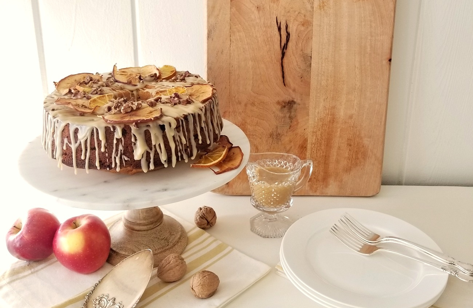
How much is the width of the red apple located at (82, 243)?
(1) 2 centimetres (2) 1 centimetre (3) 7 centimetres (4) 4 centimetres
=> 3
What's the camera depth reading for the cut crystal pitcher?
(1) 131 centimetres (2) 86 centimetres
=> 2
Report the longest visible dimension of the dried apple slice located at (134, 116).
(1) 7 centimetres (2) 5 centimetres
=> 1
